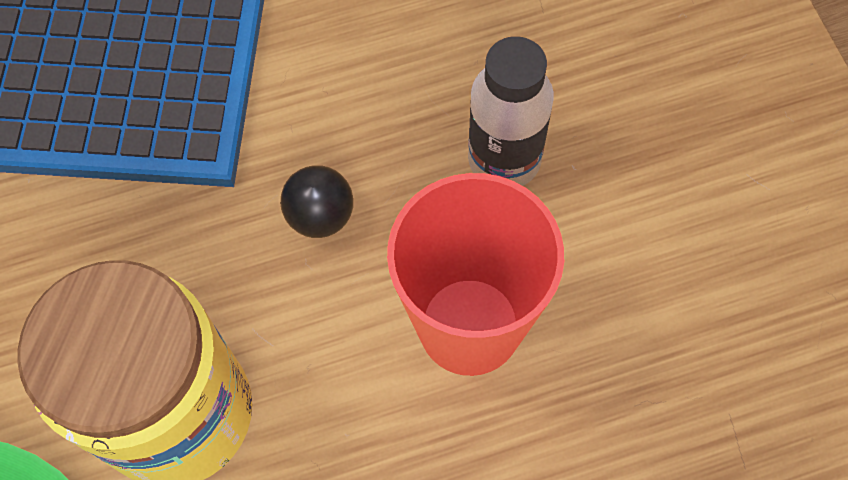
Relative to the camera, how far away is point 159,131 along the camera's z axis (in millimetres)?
594

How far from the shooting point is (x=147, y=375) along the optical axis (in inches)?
16.81

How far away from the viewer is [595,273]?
1.887 feet

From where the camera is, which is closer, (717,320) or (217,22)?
(717,320)

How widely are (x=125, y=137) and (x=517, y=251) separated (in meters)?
0.236

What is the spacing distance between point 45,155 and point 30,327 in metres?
0.185

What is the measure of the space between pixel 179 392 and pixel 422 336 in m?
0.125

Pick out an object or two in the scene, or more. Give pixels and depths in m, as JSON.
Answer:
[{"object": "ball", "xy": [316, 201], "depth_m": 0.552}, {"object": "jar", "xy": [135, 373], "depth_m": 0.427}]

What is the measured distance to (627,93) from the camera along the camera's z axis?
618 millimetres

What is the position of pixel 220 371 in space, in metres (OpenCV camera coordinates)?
(-0.090, 0.058, 0.466)

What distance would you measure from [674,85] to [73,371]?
1.238 feet

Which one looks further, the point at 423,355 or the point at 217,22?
the point at 217,22

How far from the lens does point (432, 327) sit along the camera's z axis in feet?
1.494

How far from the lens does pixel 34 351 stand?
16.99 inches

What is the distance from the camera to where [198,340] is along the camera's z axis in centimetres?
43.8

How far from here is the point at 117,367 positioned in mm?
428

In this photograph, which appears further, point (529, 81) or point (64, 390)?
point (529, 81)

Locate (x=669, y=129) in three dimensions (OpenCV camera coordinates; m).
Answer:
(0.142, -0.064, 0.608)
